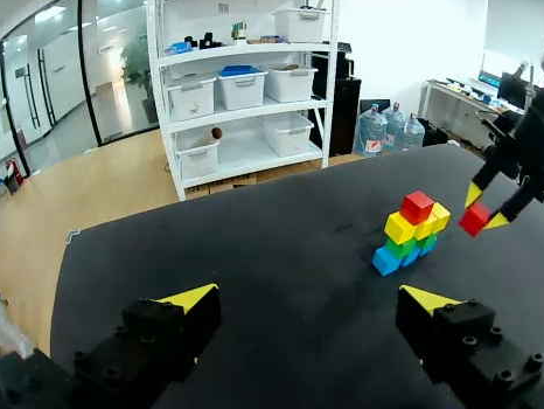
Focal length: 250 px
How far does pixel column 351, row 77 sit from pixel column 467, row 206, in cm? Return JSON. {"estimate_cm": 187}
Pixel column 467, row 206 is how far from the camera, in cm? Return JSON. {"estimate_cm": 23}
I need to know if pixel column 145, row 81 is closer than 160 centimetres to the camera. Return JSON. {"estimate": false}
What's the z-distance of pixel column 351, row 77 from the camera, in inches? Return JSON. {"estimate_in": 68}
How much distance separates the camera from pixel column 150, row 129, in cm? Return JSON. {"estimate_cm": 285}
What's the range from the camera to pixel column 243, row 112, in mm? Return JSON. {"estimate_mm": 1418}
